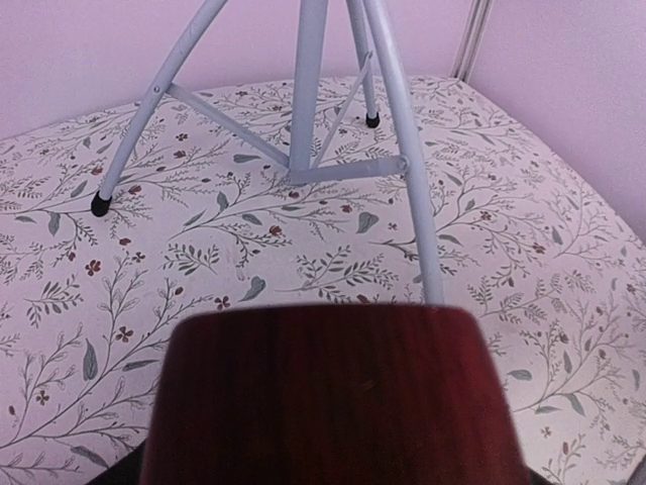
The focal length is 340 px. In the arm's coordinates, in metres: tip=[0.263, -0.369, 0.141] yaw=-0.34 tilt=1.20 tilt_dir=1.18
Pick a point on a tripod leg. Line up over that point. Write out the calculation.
Tripod leg: pixel (159, 86)
Going straight down, the gripper lands at: (291, 459)
Error right in the picture ≈ -0.123 m
Error up in the picture ≈ 0.206 m
Picture right, in the arm's axes = (cos(yaw), sin(yaw)) = (cos(-0.34), sin(-0.34)) = (0.943, -0.333)
Picture up, in the arm's axes = (-sin(yaw), cos(yaw)) = (0.333, 0.943)
Move = error right × picture right + error up × picture up = -0.123 × (0.943, -0.333) + 0.206 × (0.333, 0.943) = (-0.047, 0.235) m
Target = tip + move = (0.263, -0.369) + (-0.047, 0.235) = (0.216, -0.134) m
Distance to move = √((-0.047)² + 0.235²) = 0.240 m
Already lined up (within 0.02 m)? 0.240 ≥ 0.02, so no
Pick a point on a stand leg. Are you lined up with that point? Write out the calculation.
Stand leg: pixel (357, 17)
Going straight down, the gripper lands at: (291, 459)
Error right in the picture ≈ 0.025 m
Error up in the picture ≈ 0.298 m
Picture right, in the arm's axes = (cos(yaw), sin(yaw)) = (cos(-0.34), sin(-0.34)) = (0.943, -0.333)
Picture up, in the arm's axes = (-sin(yaw), cos(yaw)) = (0.333, 0.943)
Move = error right × picture right + error up × picture up = 0.025 × (0.943, -0.333) + 0.298 × (0.333, 0.943) = (0.123, 0.273) m
Target = tip + move = (0.263, -0.369) + (0.123, 0.273) = (0.386, -0.096) m
Distance to move = √(0.123² + 0.273²) = 0.299 m
Lined up (within 0.02 m)? 0.299 ≥ 0.02, so no
